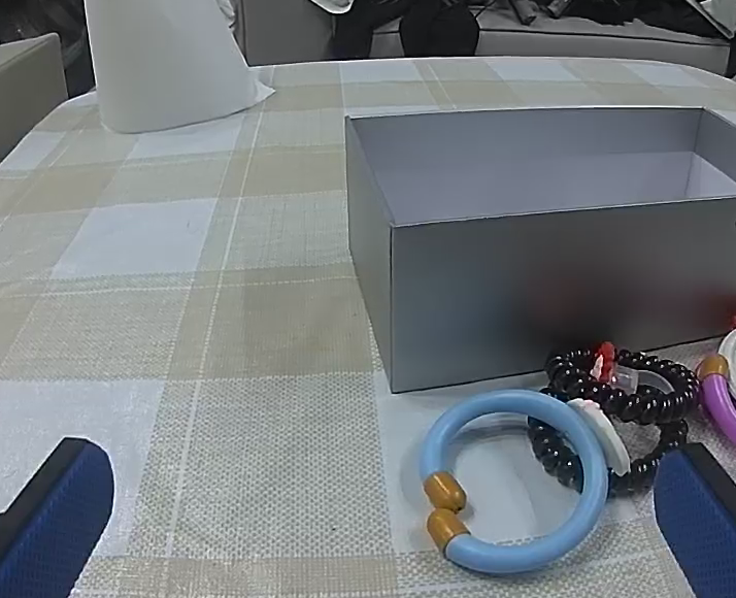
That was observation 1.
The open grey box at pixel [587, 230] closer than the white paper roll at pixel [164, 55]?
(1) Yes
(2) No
(1) Yes
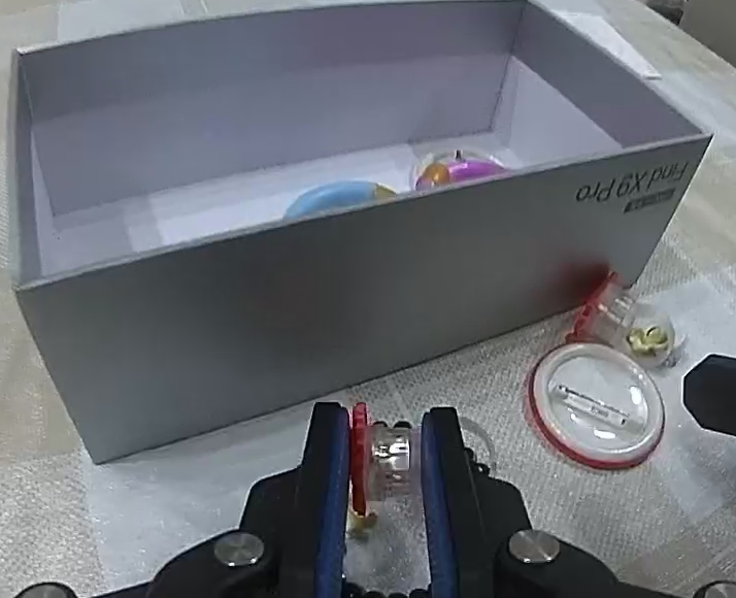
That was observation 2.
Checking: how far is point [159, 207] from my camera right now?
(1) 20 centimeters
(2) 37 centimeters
(1) 20 centimeters
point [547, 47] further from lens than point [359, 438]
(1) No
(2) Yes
(2) Yes
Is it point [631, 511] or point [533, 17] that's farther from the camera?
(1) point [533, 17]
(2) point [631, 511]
(1) point [533, 17]
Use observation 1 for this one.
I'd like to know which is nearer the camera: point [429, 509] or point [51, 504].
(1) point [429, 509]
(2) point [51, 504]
(2) point [51, 504]
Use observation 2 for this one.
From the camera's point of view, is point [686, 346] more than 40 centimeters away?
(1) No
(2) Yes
(1) No
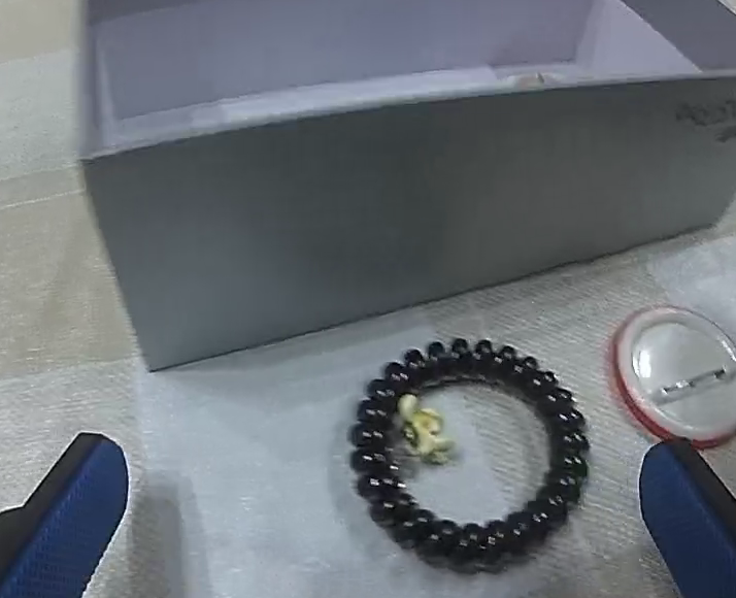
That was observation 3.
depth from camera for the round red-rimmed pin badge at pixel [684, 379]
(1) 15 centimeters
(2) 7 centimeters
(1) 15 centimeters
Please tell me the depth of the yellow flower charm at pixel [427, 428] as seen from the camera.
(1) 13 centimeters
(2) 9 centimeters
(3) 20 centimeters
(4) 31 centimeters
(1) 13 centimeters
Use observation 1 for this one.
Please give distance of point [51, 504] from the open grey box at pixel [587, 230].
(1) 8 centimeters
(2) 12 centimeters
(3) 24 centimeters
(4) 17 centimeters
(4) 17 centimeters
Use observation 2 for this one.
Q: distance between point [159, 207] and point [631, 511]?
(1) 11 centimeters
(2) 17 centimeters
(2) 17 centimeters
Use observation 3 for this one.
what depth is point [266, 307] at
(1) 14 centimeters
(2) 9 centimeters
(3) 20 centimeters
(1) 14 centimeters
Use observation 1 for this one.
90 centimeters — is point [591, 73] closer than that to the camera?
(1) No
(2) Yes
(2) Yes
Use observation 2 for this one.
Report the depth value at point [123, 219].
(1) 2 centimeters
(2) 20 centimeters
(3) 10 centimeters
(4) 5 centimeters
(2) 20 centimeters
